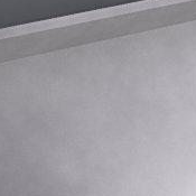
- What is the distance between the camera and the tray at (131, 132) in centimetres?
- 25.6 cm
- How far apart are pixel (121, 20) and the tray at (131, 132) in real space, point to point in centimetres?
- 7.9 cm
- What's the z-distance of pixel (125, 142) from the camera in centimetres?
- 25.4 cm
